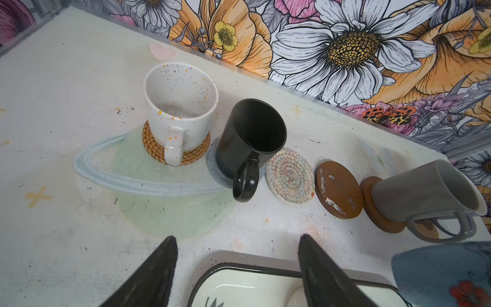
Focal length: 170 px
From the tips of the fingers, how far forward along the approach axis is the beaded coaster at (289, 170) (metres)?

I'd say 0.214 metres.

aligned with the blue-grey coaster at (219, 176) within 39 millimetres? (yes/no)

No

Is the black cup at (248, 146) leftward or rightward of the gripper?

Hmm, right.

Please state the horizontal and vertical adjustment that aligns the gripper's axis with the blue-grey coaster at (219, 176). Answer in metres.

In the gripper frame, pointing the fingers straight at the blue-grey coaster at (219, 176) calls for a shift of 0.030 metres to the left and 0.077 metres down.

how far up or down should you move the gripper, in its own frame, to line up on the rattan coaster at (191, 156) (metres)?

The up/down offset of the rattan coaster at (191, 156) from the tool axis, in the gripper's own frame, is 0.048 metres down.

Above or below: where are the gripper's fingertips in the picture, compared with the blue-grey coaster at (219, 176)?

In the picture, the gripper's fingertips are below the blue-grey coaster at (219, 176).

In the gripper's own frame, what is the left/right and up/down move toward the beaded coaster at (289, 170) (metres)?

Aligning the claw with the beaded coaster at (289, 170) in the end effector's frame takes 0.098 metres to the right and 0.095 metres down.

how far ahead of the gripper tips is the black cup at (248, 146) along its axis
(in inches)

4.8 inches.

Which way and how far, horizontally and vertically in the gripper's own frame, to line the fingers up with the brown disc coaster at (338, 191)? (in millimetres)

You'd move 199 millimetres to the right and 135 millimetres down.

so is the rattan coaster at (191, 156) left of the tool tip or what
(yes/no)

Yes

